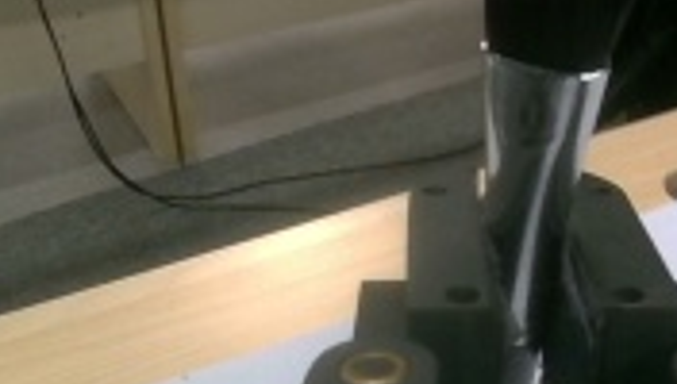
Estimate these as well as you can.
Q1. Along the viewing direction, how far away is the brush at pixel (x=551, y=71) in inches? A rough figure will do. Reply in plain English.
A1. The z-distance from the camera to the brush at pixel (x=551, y=71) is 3 inches.

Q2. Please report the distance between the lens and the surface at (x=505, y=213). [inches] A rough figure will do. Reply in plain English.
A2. By my estimate, the surface at (x=505, y=213) is 3 inches from the camera.

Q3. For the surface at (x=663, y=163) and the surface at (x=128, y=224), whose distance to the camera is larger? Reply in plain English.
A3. Of the surface at (x=663, y=163) and the surface at (x=128, y=224), the one with the larger depth is the surface at (x=128, y=224).

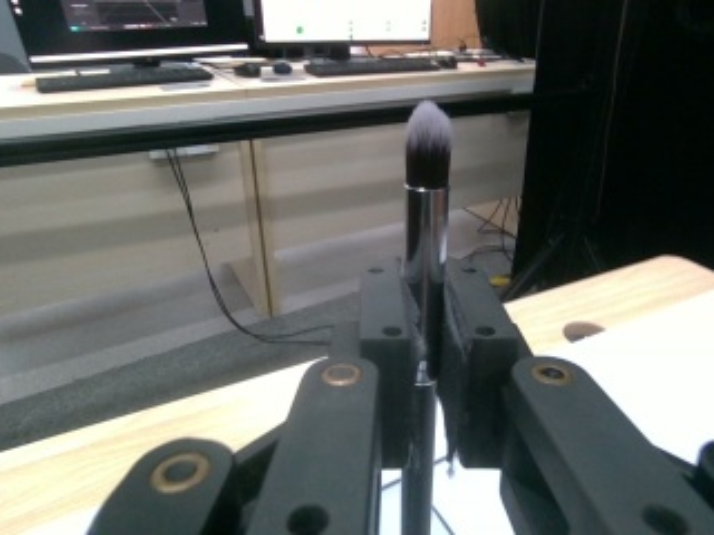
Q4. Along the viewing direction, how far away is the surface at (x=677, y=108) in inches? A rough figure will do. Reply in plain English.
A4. The z-distance from the camera to the surface at (x=677, y=108) is 44 inches.

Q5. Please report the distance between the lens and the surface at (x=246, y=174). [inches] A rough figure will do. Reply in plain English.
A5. By my estimate, the surface at (x=246, y=174) is 54 inches from the camera.

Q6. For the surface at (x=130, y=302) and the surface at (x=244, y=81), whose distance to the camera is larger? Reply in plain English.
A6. Of the surface at (x=130, y=302) and the surface at (x=244, y=81), the one with the larger depth is the surface at (x=130, y=302).

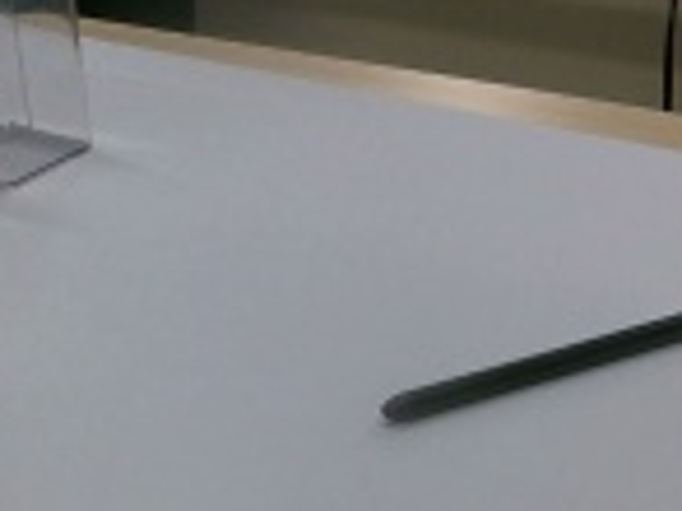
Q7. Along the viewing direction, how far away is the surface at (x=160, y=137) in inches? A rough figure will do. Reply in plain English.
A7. The z-distance from the camera to the surface at (x=160, y=137) is 19 inches.

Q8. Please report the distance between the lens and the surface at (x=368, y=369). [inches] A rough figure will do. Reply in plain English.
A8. By my estimate, the surface at (x=368, y=369) is 12 inches from the camera.

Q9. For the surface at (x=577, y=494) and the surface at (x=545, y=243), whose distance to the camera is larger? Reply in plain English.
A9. Of the surface at (x=577, y=494) and the surface at (x=545, y=243), the one with the larger depth is the surface at (x=545, y=243).

